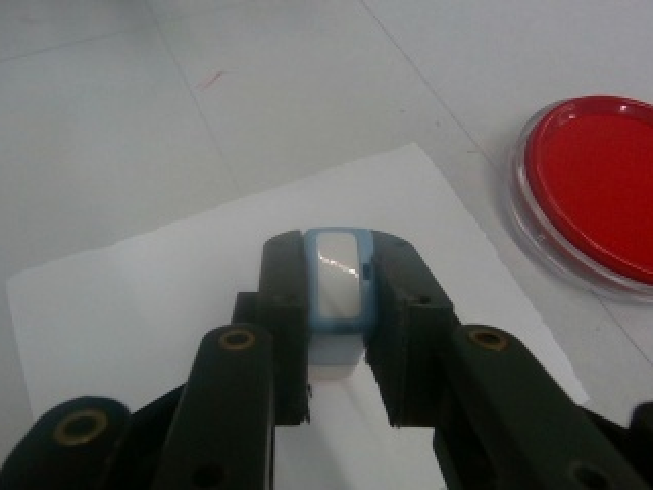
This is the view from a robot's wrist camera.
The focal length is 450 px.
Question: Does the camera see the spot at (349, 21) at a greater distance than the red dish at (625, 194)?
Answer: Yes.

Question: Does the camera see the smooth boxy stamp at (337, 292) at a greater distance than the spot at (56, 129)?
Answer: No.

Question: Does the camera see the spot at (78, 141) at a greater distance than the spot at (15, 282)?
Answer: Yes.

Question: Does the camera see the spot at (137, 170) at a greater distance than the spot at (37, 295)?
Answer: Yes.

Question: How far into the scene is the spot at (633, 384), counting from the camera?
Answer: About 140 mm.

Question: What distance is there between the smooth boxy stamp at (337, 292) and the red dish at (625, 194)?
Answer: About 129 mm.

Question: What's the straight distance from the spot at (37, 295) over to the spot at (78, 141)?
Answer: About 57 mm.

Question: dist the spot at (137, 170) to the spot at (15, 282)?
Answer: About 52 mm.

